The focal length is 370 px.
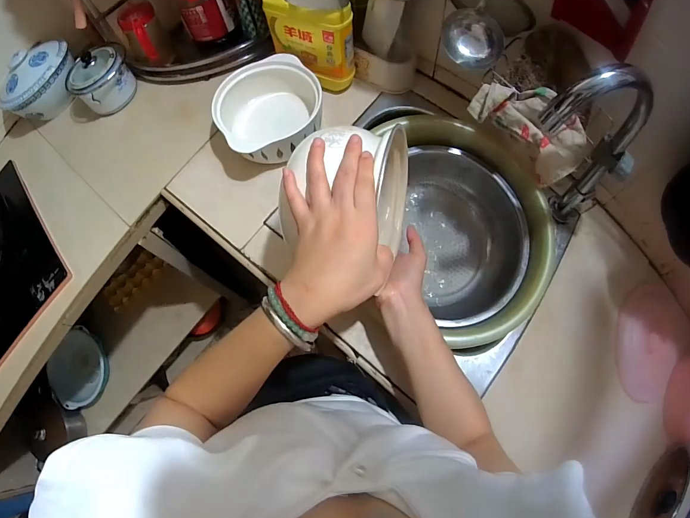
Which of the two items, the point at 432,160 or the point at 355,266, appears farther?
the point at 432,160

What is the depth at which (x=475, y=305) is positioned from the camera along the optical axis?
0.587 metres

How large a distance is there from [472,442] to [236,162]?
543 mm

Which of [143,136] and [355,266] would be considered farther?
[143,136]

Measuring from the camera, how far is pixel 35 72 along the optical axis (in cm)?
50.2

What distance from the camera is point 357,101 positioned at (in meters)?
0.617

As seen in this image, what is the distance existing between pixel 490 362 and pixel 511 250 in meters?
0.203

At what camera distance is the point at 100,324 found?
41.68 inches

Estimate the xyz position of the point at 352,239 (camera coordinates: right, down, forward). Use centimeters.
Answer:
(0.6, -1.5, 29.7)

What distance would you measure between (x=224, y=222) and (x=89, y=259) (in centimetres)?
26.4

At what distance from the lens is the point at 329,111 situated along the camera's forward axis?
1.990 feet

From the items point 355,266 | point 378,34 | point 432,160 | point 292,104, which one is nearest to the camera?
point 355,266

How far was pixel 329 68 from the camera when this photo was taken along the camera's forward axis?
1.821ft

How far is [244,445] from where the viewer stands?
224 millimetres

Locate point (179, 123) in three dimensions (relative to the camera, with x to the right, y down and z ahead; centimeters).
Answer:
(-30.5, -26.7, 61.6)

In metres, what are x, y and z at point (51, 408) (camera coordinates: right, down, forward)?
(-0.973, 0.531, 0.881)

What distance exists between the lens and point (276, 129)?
60.1cm

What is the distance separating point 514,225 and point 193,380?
1.829 feet

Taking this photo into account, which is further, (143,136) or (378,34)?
(143,136)

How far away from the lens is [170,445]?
196 millimetres

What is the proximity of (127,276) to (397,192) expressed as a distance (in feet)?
3.549

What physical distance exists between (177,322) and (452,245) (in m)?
0.889

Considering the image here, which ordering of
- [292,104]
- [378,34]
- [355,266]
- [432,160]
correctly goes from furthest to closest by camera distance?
[432,160] > [292,104] > [378,34] > [355,266]
